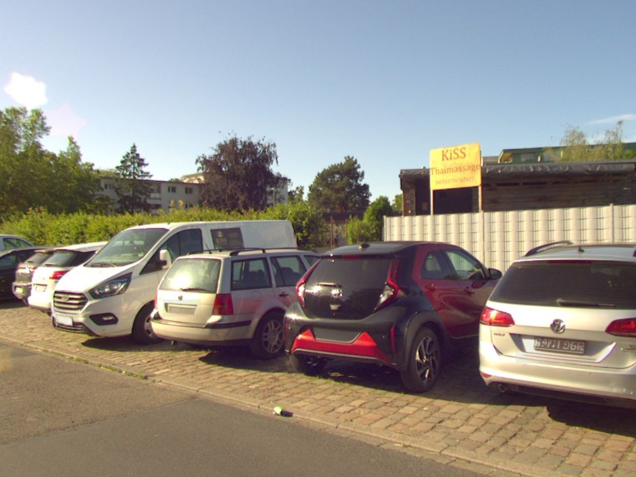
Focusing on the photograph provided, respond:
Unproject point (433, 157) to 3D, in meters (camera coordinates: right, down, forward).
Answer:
(2.61, -1.77, 12.85)

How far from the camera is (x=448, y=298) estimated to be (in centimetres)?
627

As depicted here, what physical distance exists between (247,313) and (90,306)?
285cm

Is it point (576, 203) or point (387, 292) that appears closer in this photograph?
point (387, 292)

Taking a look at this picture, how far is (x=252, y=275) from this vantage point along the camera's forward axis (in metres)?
7.90

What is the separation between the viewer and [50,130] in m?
35.9

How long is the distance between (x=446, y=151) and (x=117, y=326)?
25.7 ft

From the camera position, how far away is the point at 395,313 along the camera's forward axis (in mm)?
5568

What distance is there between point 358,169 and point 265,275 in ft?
234

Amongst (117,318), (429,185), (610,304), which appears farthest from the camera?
(429,185)

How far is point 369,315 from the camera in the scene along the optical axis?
222 inches

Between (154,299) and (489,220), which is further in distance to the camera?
(489,220)

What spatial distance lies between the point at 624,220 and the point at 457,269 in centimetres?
539

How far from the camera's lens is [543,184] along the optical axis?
1447 centimetres

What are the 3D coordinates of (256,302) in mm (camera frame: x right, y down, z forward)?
(-813, 818, 7447)

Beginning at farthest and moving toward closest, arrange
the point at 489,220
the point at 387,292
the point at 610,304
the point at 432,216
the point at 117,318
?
the point at 432,216 → the point at 489,220 → the point at 117,318 → the point at 387,292 → the point at 610,304

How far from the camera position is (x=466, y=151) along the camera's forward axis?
40.3 feet

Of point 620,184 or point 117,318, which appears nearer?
point 117,318

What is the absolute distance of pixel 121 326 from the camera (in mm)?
8641

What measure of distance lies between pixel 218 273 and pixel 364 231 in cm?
2101

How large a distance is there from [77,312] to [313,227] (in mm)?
7839

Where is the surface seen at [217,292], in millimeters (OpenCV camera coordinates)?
(-1275, 667, 7126)

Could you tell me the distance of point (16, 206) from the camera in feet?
115
